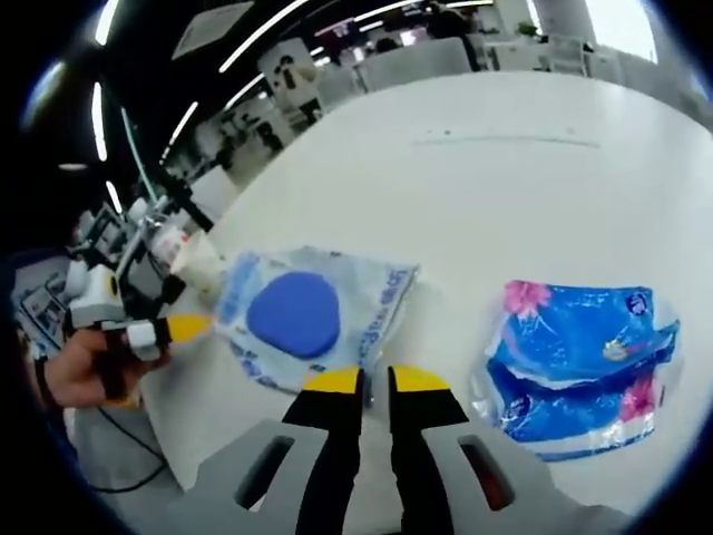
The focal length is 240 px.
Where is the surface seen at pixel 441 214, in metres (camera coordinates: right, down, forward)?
(0.068, -0.043, 0.208)

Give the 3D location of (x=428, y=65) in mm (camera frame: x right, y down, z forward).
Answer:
(242, -787, 680)

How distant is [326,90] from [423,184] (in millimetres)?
2568

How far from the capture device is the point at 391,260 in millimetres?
198

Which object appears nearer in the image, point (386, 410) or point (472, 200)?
point (386, 410)

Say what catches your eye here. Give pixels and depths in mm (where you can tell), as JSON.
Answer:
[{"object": "blue tissue packet", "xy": [578, 368]}, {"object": "pouch", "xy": [313, 319], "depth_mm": 176}]

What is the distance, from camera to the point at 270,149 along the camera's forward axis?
3.870m

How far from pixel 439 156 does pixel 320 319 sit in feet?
0.792

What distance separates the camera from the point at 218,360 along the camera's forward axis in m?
0.205

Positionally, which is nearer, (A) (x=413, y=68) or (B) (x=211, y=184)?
(A) (x=413, y=68)

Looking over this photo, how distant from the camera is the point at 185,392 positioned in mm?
193

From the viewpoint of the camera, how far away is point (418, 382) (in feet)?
0.281

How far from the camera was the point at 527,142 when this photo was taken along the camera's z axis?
8.89 inches

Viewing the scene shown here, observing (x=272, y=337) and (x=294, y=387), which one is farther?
(x=272, y=337)

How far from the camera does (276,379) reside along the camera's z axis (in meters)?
0.156

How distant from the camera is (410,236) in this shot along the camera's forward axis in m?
0.206

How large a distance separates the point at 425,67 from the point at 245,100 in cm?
432.2

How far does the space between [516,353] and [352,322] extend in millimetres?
109
